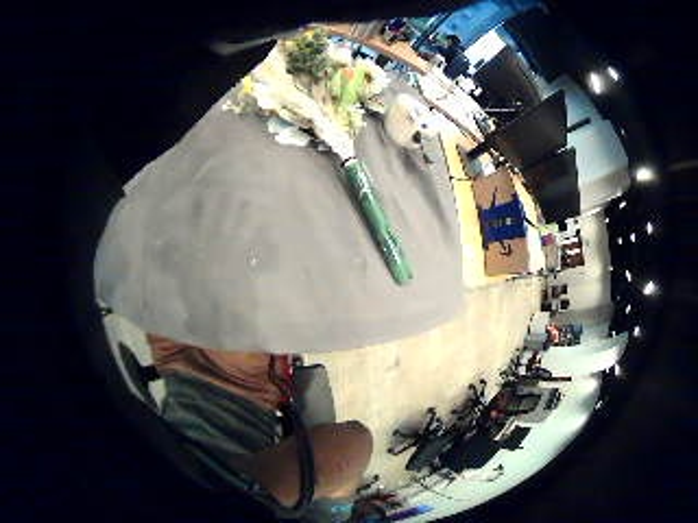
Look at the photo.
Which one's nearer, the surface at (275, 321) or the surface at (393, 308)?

the surface at (275, 321)

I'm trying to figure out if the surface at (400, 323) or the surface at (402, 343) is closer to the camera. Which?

the surface at (400, 323)

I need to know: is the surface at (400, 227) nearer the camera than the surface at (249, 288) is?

no

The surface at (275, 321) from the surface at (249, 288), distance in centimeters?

5.4 cm

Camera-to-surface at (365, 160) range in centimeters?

29.8 cm

